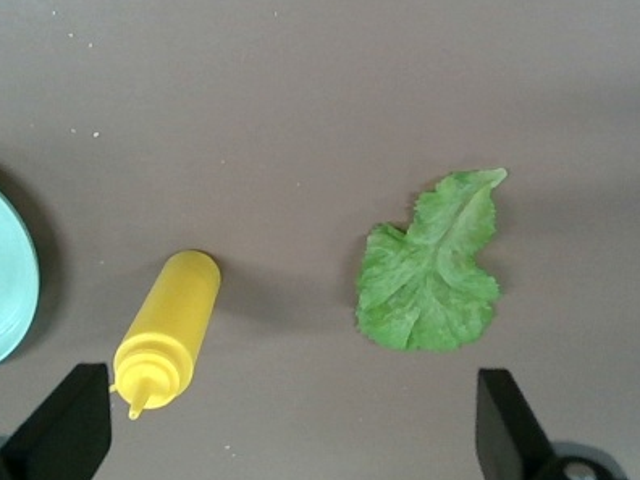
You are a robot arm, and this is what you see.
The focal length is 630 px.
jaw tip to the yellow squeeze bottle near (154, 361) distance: 8.9 inches
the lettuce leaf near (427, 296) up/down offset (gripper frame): down by 3.6 inches
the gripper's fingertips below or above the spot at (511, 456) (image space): above
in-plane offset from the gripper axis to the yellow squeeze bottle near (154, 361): left by 3.7 inches, down by 3.2 inches
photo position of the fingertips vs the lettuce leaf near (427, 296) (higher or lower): lower
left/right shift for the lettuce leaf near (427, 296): right by 3.3 inches
